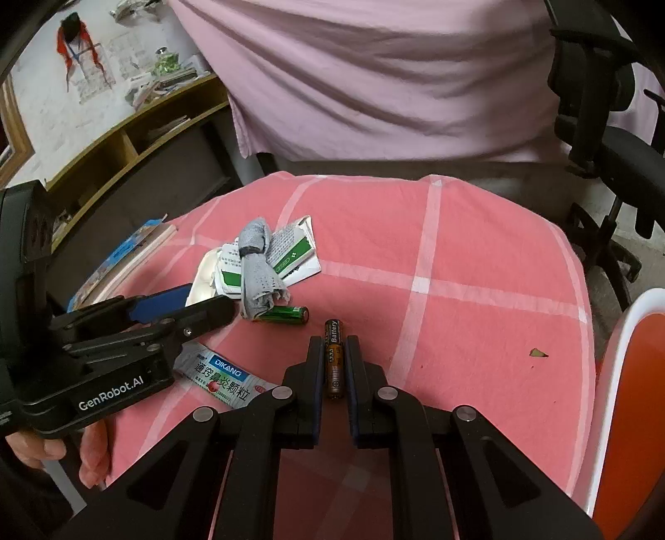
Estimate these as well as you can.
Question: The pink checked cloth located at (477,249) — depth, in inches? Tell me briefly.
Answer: 5.3 inches.

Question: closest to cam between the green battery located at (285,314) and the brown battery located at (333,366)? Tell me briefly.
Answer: Should be the brown battery.

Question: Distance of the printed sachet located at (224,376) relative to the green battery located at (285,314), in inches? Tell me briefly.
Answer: 1.9 inches

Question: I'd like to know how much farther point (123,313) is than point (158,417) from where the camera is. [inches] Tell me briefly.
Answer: 1.2 inches.

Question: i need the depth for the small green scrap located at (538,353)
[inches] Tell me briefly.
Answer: 3.5 inches or so.

